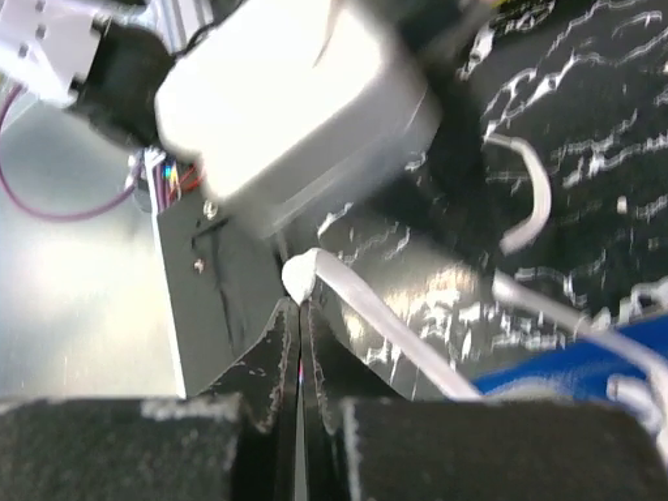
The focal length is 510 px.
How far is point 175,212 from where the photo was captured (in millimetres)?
497

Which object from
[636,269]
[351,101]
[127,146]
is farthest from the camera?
[127,146]

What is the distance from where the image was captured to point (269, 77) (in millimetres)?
93

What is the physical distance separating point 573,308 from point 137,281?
0.390 m

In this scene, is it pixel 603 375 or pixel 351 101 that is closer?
pixel 351 101

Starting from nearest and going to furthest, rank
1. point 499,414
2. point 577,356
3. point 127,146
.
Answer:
point 499,414
point 577,356
point 127,146

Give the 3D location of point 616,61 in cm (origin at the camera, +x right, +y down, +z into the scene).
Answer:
(18.1, -12.1, 33.4)

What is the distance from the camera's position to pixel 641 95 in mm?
322

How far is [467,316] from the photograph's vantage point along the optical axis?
342 millimetres

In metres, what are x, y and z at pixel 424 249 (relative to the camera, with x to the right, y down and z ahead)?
(0.064, -0.001, 0.367)

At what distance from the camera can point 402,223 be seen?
18.4 cm

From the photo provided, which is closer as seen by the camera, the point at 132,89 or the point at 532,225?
the point at 532,225

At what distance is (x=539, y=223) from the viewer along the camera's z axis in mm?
333

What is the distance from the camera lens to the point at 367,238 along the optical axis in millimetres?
393

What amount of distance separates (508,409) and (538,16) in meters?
0.400

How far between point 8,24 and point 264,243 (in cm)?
24.1

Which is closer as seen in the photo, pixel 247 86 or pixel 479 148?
pixel 247 86

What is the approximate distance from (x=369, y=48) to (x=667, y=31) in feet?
1.074

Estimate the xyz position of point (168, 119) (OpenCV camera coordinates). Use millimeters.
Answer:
(-36, -28, 109)

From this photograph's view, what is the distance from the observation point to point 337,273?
6.09 inches

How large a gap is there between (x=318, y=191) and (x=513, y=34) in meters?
0.336

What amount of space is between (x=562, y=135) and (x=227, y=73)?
297 millimetres

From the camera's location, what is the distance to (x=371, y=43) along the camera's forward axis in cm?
8.6
